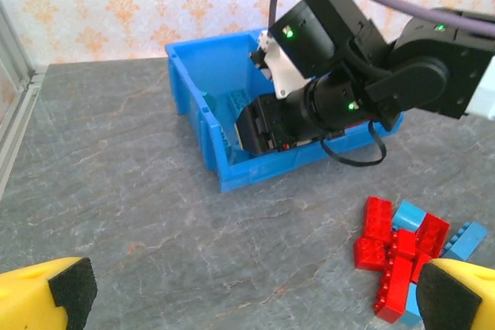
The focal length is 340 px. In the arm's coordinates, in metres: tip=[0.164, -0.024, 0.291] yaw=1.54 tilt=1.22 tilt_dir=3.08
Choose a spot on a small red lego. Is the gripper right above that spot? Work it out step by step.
Small red lego: pixel (369, 251)
Going straight down, the gripper lands: below the image
Offset right in the image ≈ 0.155 m
Offset up in the image ≈ 0.151 m
Image right, in the arm's axes = (cos(yaw), sin(yaw)) = (cos(1.54), sin(1.54)) = (0.031, 1.000)
Image up, in the arm's axes = (-sin(yaw), cos(yaw)) = (-1.000, 0.031)
Move = offset right × image right + offset up × image up = 0.155 × (0.031, 1.000) + 0.151 × (-1.000, 0.031) = (-0.146, 0.160) m
Goal = tip + move = (0.164, -0.024) + (-0.146, 0.160) = (0.018, 0.136) m
Length of the move = √((-0.146)² + 0.160²) = 0.217 m
Lined up (within 0.02 m)? 0.217 ≥ 0.02, so no
